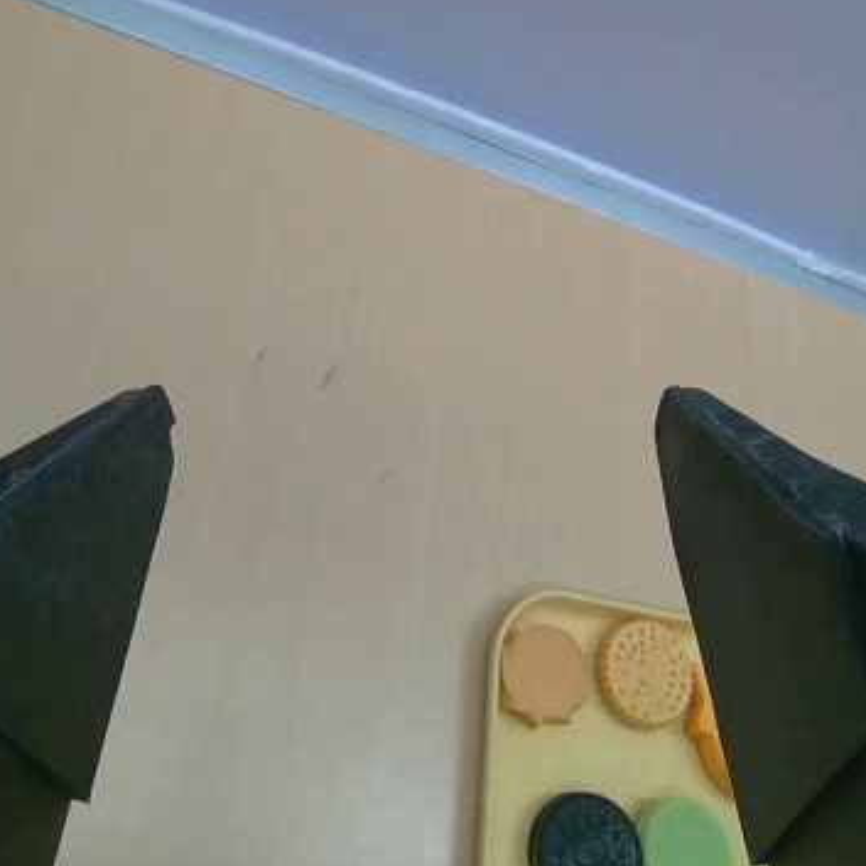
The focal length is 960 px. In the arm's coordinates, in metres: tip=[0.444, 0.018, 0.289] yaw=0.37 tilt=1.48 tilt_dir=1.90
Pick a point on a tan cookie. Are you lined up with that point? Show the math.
Tan cookie: at (643, 661)
Where the gripper would land if lowered vertically: (149, 712)
Offset right in the picture ≈ 0.215 m
Offset up in the picture ≈ 0.036 m
Picture right, in the arm's axes = (cos(yaw), sin(yaw)) = (cos(0.37), sin(0.37)) = (0.932, 0.362)
Picture up, in the arm's axes = (-sin(yaw), cos(yaw)) = (-0.362, 0.932)
Move = offset right × picture right + offset up × picture up = 0.215 × (0.932, 0.362) + 0.036 × (-0.362, 0.932) = (0.187, 0.111) m
Goal = tip + move = (0.444, 0.018) + (0.187, 0.111) = (0.631, 0.129) m
Length of the move = √(0.187² + 0.111²) = 0.217 m
Lined up (within 0.02 m)? 0.217 ≥ 0.02, so no
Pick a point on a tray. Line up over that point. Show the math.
Tray: at (599, 754)
Where the gripper would land if lowered vertically: (149, 712)
Offset right in the picture ≈ 0.195 m
Offset up in the picture ≈ -0.004 m
Picture right, in the arm's axes = (cos(yaw), sin(yaw)) = (cos(0.37), sin(0.37)) = (0.932, 0.362)
Picture up, in the arm's axes = (-sin(yaw), cos(yaw)) = (-0.362, 0.932)
Move = offset right × picture right + offset up × picture up = 0.195 × (0.932, 0.362) + (-0.004) × (-0.362, 0.932) = (0.183, 0.067) m
Goal = tip + move = (0.444, 0.018) + (0.183, 0.067) = (0.627, 0.085) m
Length of the move = √(0.183² + 0.067²) = 0.195 m
Already lined up (within 0.02 m)? 0.195 ≥ 0.02, so no
